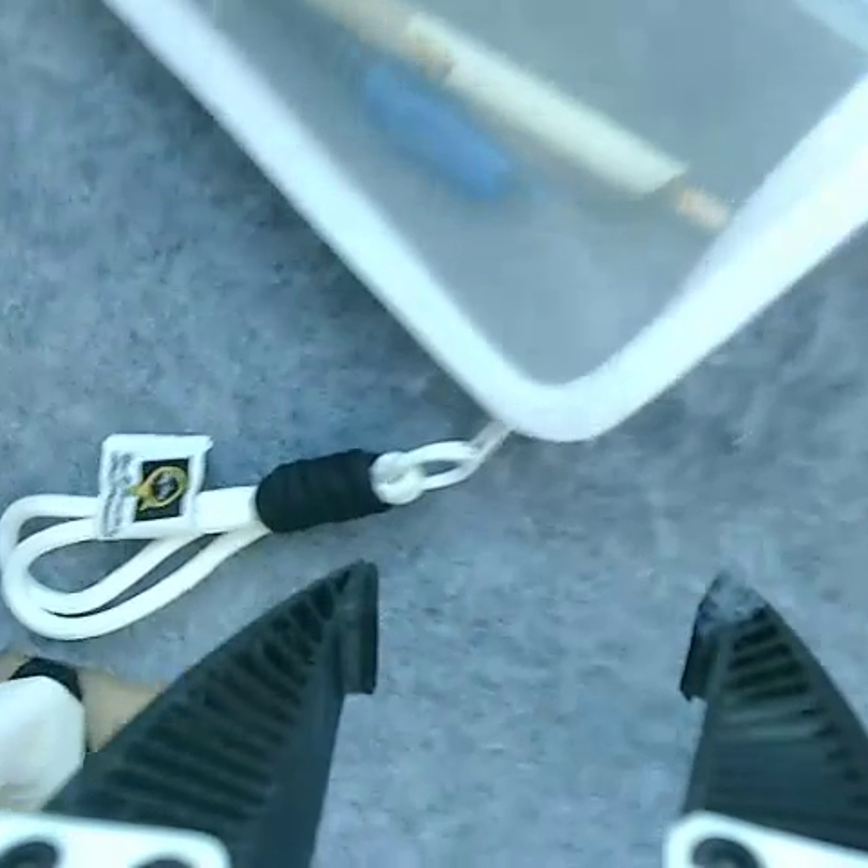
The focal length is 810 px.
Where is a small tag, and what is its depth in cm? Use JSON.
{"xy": [149, 471], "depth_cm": 21.1}
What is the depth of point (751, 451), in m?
0.187
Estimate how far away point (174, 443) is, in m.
0.216
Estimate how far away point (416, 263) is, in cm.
18.6
